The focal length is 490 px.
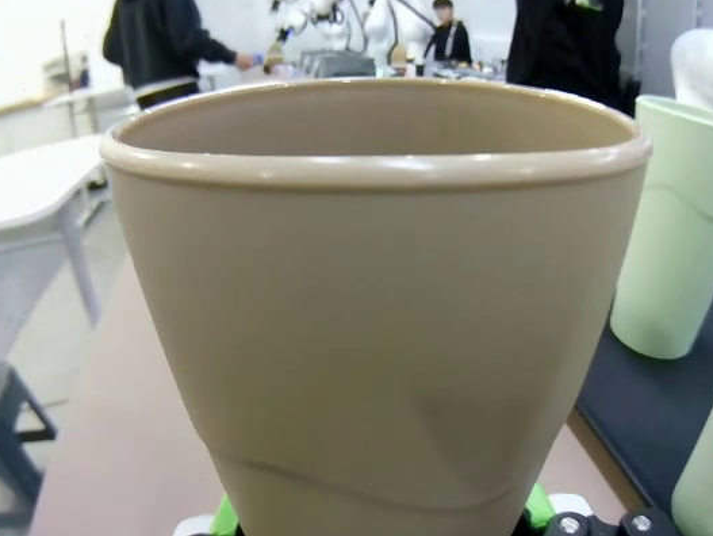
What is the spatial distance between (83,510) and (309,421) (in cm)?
20.4

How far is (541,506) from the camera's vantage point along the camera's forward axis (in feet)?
0.336

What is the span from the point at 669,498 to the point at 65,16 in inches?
176.31

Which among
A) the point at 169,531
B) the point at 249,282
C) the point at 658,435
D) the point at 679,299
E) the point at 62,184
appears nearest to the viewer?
the point at 249,282

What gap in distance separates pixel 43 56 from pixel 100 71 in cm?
84.5

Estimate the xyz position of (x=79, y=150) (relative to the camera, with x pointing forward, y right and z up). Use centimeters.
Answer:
(96.5, -61.7, 27.0)

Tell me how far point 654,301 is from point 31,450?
1.580 metres

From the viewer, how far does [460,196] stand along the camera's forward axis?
0.048 metres

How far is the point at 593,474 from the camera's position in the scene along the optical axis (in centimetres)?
20.9

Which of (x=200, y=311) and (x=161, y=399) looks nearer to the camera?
(x=200, y=311)

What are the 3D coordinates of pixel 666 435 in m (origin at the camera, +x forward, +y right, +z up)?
(0.224, 0.172, -0.089)

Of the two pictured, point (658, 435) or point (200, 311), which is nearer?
point (200, 311)

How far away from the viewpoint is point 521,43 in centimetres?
120.2

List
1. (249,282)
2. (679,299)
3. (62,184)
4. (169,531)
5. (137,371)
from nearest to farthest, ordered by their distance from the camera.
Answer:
(249,282)
(169,531)
(679,299)
(137,371)
(62,184)

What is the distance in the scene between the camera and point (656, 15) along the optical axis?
109.65 inches

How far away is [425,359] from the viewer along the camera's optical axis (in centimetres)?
5.6

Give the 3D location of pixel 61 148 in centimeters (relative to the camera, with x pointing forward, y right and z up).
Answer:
(102.3, -70.8, 29.9)

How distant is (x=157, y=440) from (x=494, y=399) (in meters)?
0.227

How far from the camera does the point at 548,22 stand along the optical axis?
43.51 inches

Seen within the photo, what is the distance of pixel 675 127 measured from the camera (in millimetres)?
216

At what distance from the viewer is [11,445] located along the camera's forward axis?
2.957 feet

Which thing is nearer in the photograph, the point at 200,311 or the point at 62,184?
the point at 200,311

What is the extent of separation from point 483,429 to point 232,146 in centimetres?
7.5
